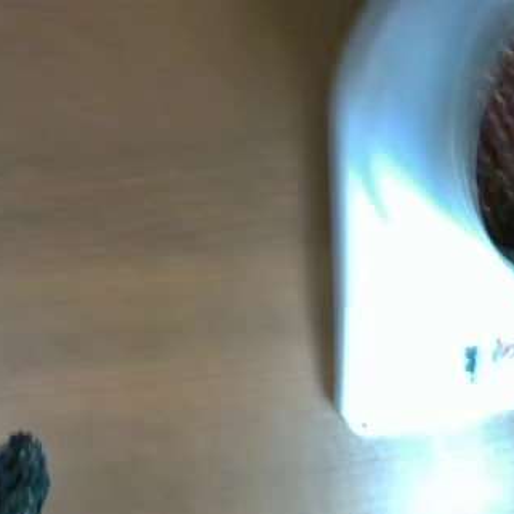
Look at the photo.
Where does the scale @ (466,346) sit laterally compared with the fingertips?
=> right 8.5 cm
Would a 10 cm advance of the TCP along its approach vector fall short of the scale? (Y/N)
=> Y
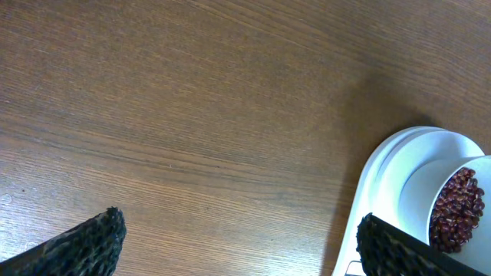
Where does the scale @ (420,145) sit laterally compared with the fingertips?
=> right 17.8 cm
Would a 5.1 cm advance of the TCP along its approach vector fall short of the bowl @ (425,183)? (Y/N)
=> Y
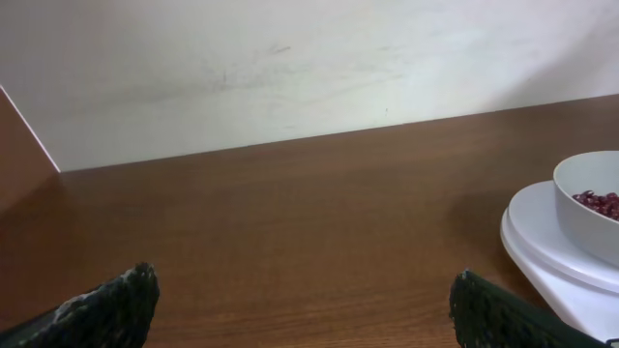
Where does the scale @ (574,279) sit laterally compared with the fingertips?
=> right 20.5 cm
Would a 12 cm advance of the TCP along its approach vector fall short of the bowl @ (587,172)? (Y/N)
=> Y
